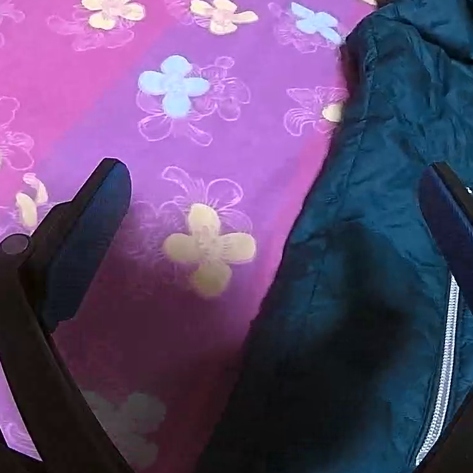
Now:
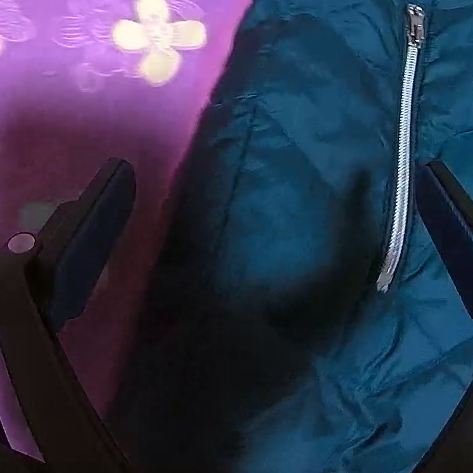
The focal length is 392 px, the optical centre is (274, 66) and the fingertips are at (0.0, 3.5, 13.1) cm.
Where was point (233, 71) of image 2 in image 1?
[283, 287]
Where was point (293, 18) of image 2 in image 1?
[341, 228]
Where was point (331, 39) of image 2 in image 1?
[379, 248]
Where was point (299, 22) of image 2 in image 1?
[347, 233]
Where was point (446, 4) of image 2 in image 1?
out of view
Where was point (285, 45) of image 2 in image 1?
[333, 261]
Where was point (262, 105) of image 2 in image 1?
[311, 322]
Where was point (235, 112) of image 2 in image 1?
[285, 326]
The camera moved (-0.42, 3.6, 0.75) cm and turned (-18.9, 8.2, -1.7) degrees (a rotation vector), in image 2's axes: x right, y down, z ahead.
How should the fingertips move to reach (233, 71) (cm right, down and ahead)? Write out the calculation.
In image 1: (283, 287)
Lens distortion: too large to triangulate
Depth by eye ≈ 15.1 cm
Right of the camera = (x − centre x) × depth / focal length = (233 − 274) × 15.1 / 392 = -1.6 cm
Down from the camera = (y − centre y) × depth / focal length = (71 − 66) × 15.1 / 392 = 0.2 cm
Offset = (right, down, depth) − fingertips = (-1.6, 0.2, 15.1) − (0.0, 3.5, 13.1) = (-1.6, -3.3, 2.0) cm
Is that point where the fingertips would close? no
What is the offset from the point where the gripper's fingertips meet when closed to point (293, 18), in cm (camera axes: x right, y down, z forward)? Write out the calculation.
In image 1: (341, 228)
Lens distortion: too large to triangulate
Depth by eye ≈ 16.4 cm
Right of the camera = (x − centre x) × depth / focal length = (293 − 274) × 16.4 / 392 = 0.8 cm
Down from the camera = (y − centre y) × depth / focal length = (18 − 66) × 16.4 / 392 = -2.0 cm
Offset = (right, down, depth) − fingertips = (0.8, -2.0, 16.4) − (0.0, 3.5, 13.1) = (0.8, -5.5, 3.3) cm
Is that point where the fingertips would close? no
